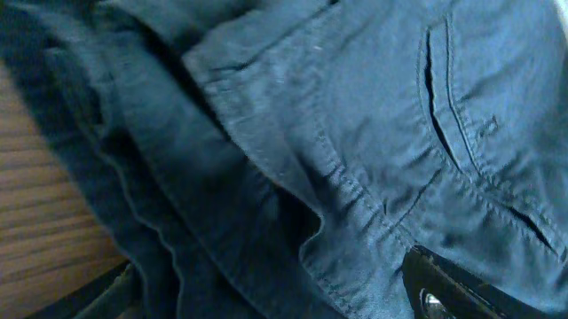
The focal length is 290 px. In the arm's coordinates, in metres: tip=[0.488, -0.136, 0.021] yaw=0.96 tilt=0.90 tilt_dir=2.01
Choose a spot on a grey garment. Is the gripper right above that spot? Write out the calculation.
Grey garment: at (385, 101)
Going straight down, the gripper lands at: (259, 259)
Offset right in the picture: about 0.064 m
Offset up in the picture: about 0.079 m
Picture right, in the arm's axes = (cos(yaw), sin(yaw)) = (cos(0.96), sin(0.96)) = (0.574, 0.819)
Picture up, in the arm's axes = (-sin(yaw), cos(yaw)) = (-0.819, 0.574)
Move = offset right * picture right + offset up * picture up = 0.064 * (0.574, 0.819) + 0.079 * (-0.819, 0.574) = (-0.028, 0.098) m
New position = tip + move = (0.488, -0.136) + (-0.028, 0.098) = (0.460, -0.038) m
Distance to move = sqrt((-0.028)^2 + 0.098^2) = 0.102 m
Lined up (within 0.02 m)? 0.102 >= 0.02, so no
